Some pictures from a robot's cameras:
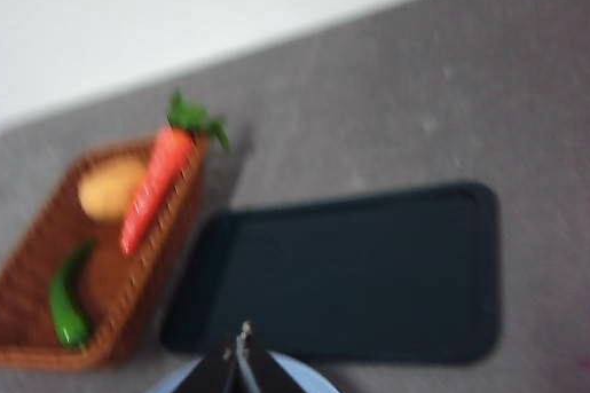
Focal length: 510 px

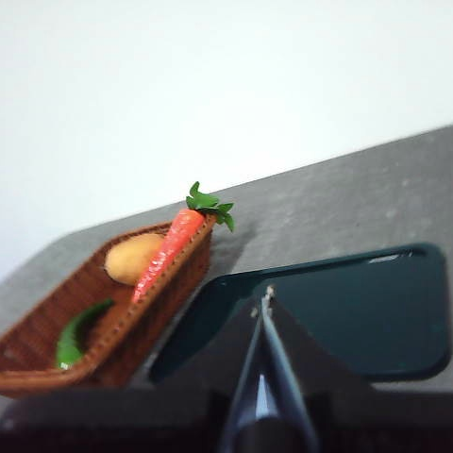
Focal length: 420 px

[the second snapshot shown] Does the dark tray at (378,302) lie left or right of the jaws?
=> right
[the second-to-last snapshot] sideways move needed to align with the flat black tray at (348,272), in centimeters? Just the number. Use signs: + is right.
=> 8.9
